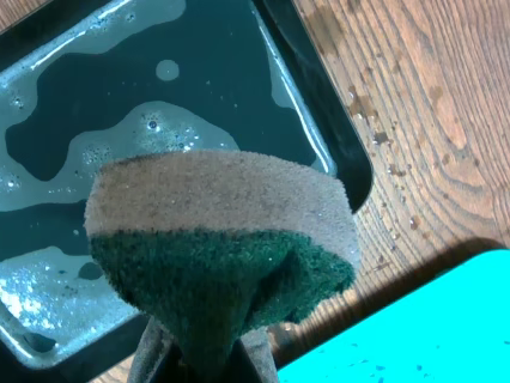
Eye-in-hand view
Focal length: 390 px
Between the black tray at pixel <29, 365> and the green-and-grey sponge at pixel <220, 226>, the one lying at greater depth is the black tray.
